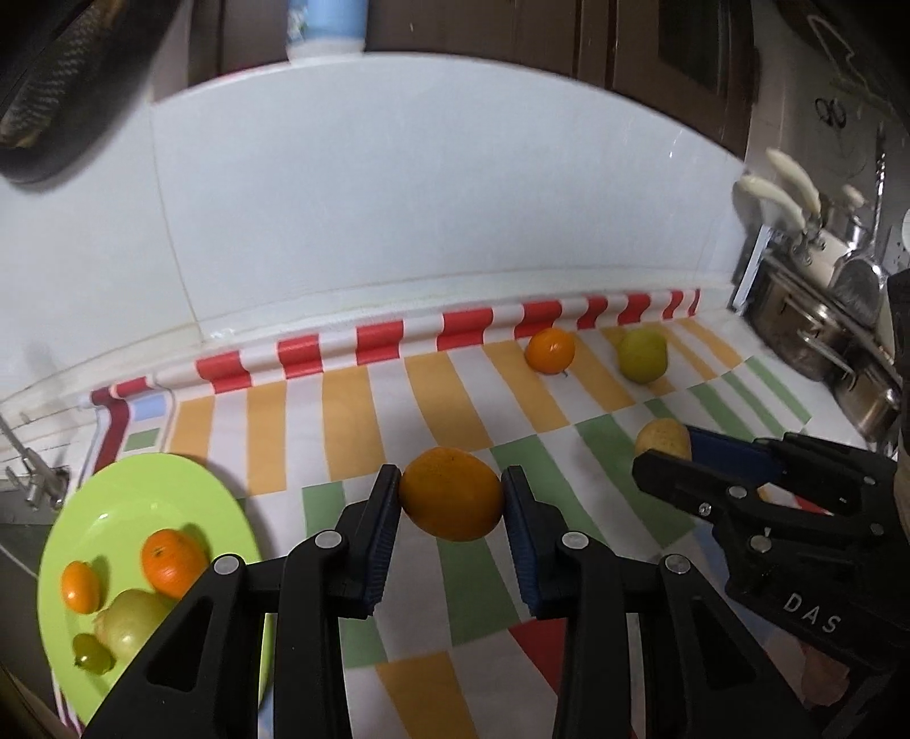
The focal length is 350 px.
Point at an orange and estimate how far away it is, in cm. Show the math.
Pixel: (450, 493)
Endpoints: (404, 471), (499, 519)
Size in the image = sqrt((499 - 404)**2 + (519 - 471)**2) = 106 px
True size ~ 3.5 cm
Depth = focal length * true size / size in the image = 350 * 3.5 / 106 = 11.6 cm
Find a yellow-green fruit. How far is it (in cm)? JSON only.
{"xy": [642, 347], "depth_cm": 26.7}
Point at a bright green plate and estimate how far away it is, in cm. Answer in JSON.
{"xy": [191, 506], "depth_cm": 16.3}
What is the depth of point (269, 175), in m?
0.18
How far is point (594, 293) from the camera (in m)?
0.33
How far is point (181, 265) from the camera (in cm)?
19.6
